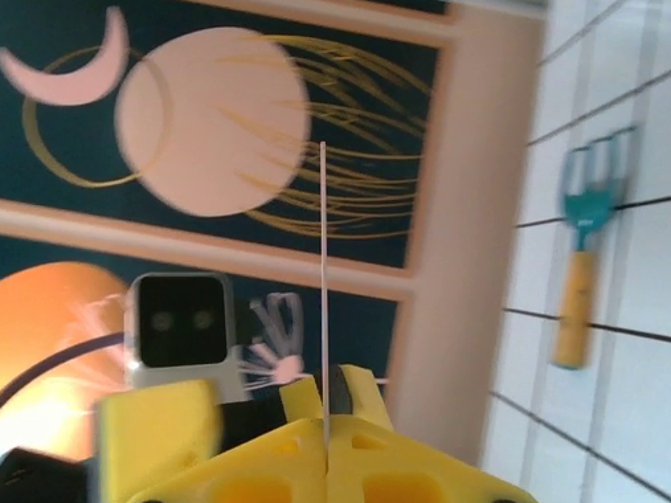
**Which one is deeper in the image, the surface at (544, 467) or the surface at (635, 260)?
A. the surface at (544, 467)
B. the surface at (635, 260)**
A.

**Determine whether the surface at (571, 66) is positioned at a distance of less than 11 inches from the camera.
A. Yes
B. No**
B.

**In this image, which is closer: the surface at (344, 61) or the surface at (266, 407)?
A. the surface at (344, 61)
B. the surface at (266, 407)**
B.

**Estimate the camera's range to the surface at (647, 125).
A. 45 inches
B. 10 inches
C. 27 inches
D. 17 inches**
D.

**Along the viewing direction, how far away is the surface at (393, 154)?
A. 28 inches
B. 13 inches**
A.

